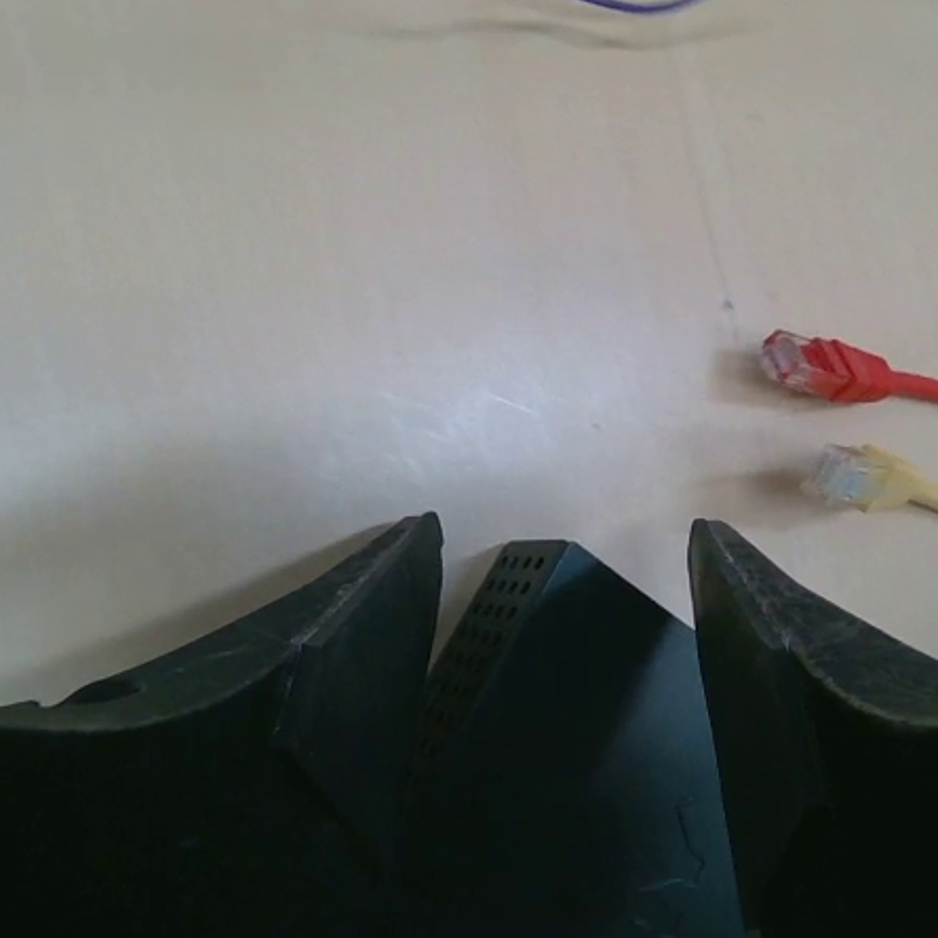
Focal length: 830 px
From the lens, the red plug near (821,367) is about 19.6 centimeters away.
The true width of the red plug near (821,367) is 1.4 centimeters.
